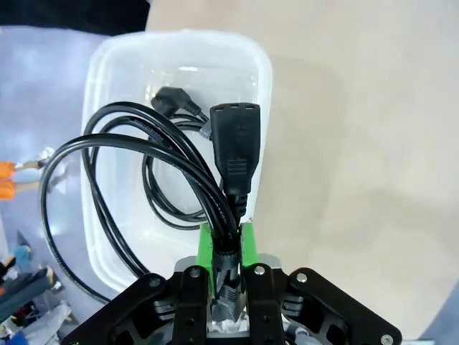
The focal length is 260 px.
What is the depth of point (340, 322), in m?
0.08
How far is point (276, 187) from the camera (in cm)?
34.7
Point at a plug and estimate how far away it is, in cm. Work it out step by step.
Position in the image: (234, 121)
Endpoints: (216, 163), (257, 163)
Size in the image = 257 - 216 = 41 px
Real size ~ 2.0 cm
Depth = focal length * real size / size in the image = 260 * 2.0 / 41 = 12.7 cm
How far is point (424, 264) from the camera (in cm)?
30.5
